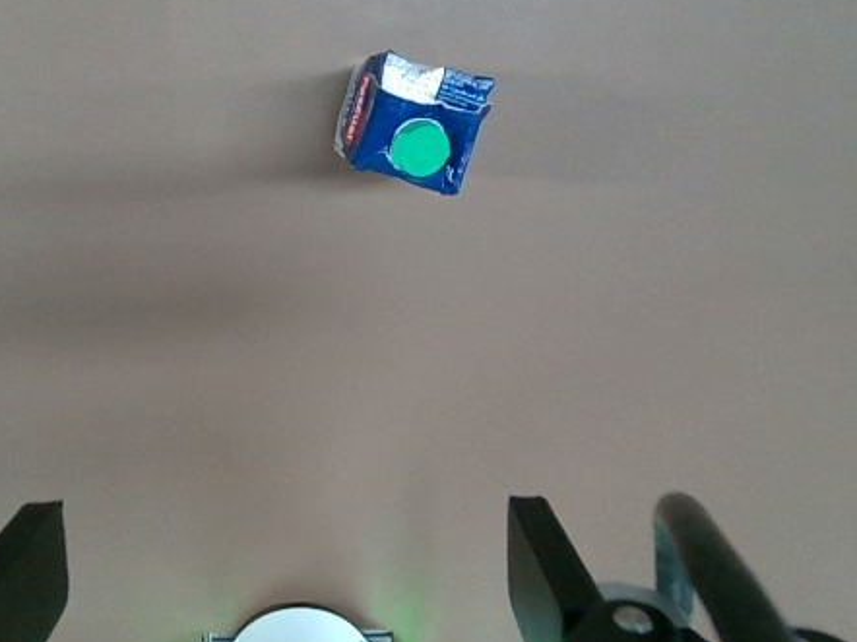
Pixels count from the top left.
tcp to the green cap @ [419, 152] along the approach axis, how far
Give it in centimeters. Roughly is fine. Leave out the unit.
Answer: 27
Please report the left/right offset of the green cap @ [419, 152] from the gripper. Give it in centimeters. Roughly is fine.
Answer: right: 6
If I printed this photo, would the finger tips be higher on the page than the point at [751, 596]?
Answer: yes
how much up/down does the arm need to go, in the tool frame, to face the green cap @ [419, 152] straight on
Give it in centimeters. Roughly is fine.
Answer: up: 8
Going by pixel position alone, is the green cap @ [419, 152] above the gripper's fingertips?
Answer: yes
